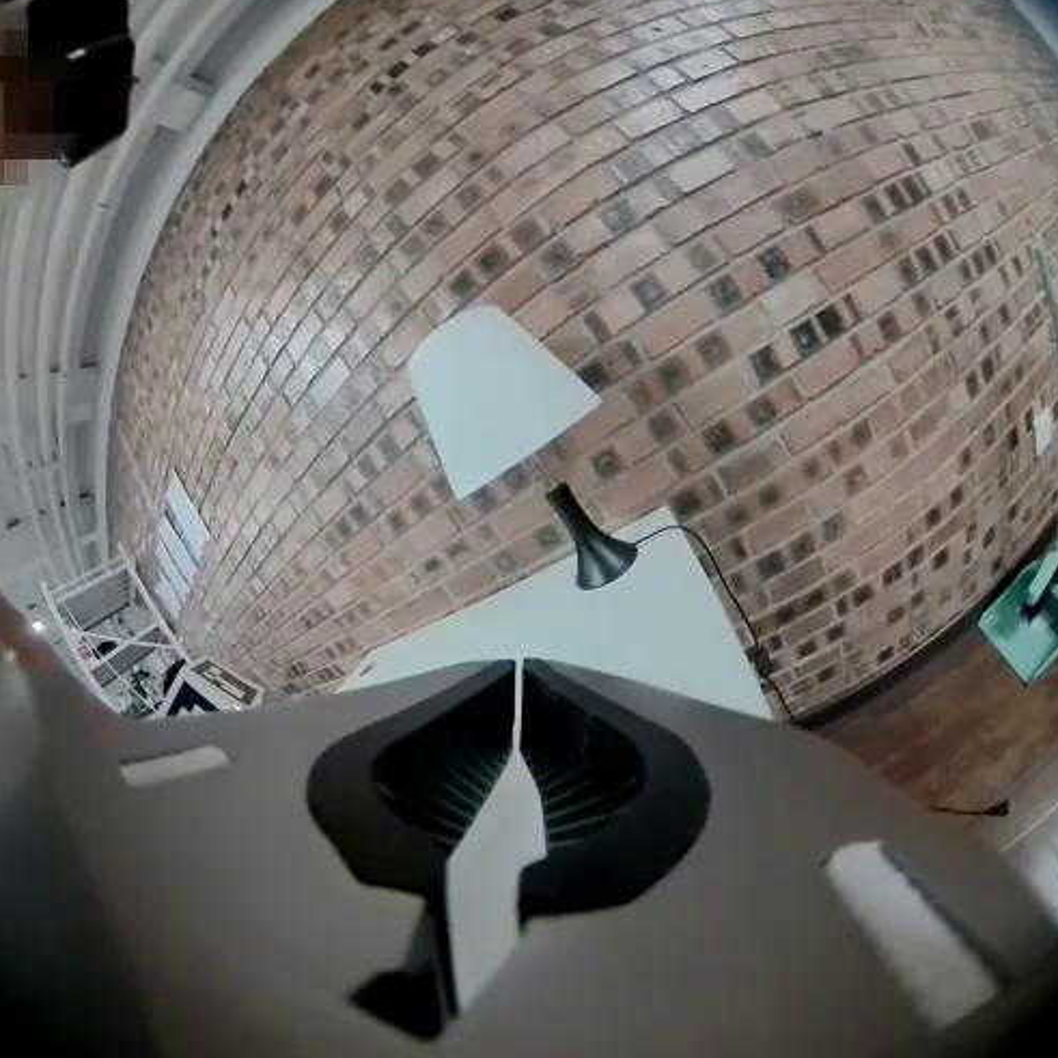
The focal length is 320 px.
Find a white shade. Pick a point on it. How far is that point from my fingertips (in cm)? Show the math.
Where the fingertips would meet: pixel (496, 655), depth ≈ 10.7 cm
White shade: pixel (494, 393), depth ≈ 31.6 cm
Forward = object depth - fingertip depth = 31.6 - 10.7 = 20.9 cm
Right of the fingertips ≈ -1.5 cm
Down from the fingertips ≈ -16.3 cm
Total distance = √(forward² + right² + down²) = √(20.9² + (-1.5)² + (-16.3)²) = 26.5 cm
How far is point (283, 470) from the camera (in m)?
0.683
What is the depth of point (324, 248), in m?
0.490
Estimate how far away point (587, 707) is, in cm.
7.4
